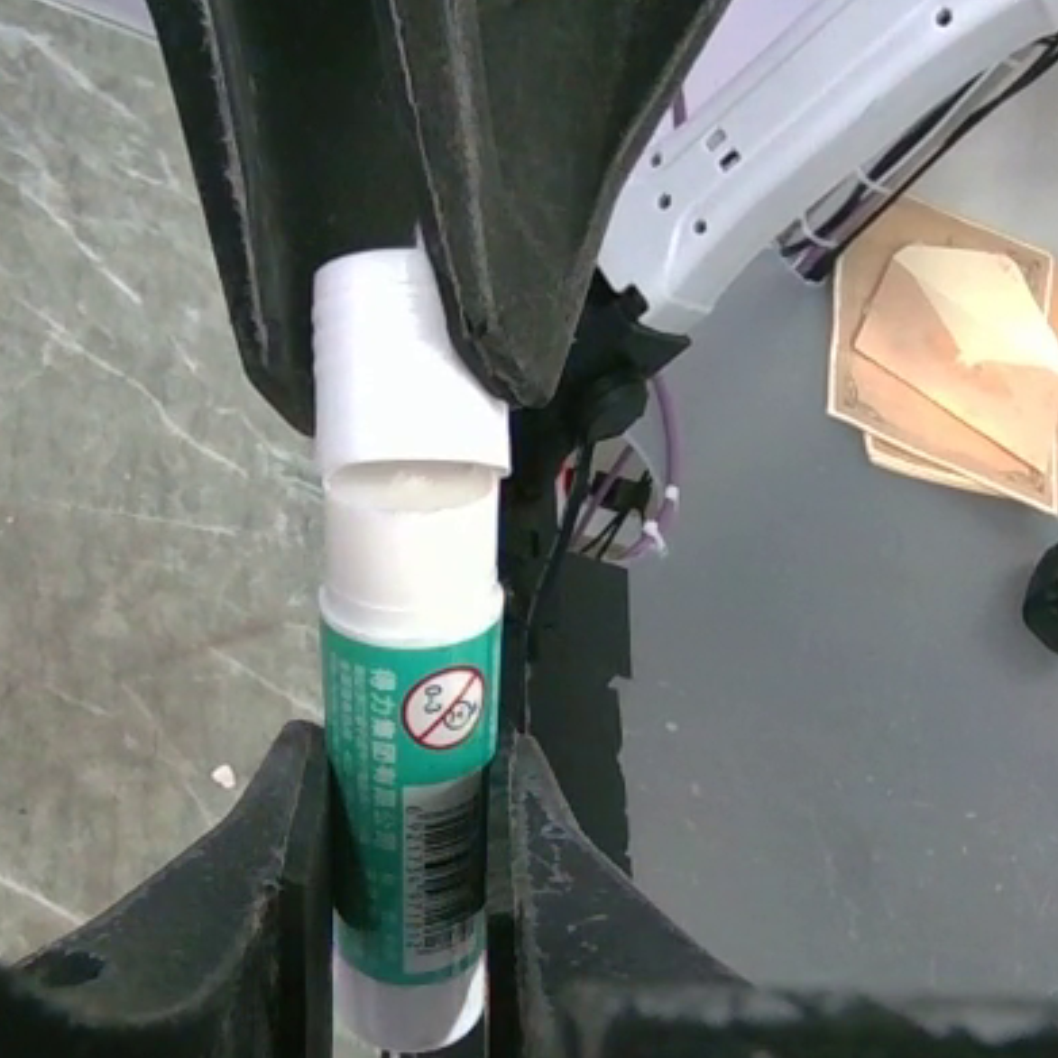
<question>What would you say the width of the glue stick at column 409, row 439 is, in cm? Tell me briefly.</question>
<answer>For the glue stick at column 409, row 439, the width is 1.8 centimetres.</answer>
